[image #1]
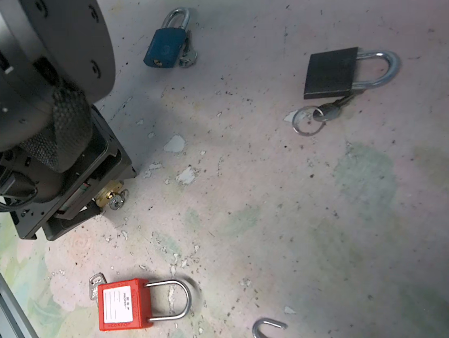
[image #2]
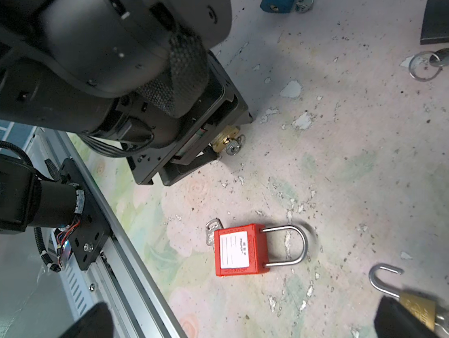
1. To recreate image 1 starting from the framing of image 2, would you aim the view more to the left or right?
Right.
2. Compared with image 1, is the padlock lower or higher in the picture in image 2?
Higher.
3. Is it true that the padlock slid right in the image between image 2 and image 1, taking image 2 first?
No.
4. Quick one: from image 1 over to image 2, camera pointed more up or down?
Down.
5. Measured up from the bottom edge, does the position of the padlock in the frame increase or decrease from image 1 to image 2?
Increase.
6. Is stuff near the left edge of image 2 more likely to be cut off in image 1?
Yes.
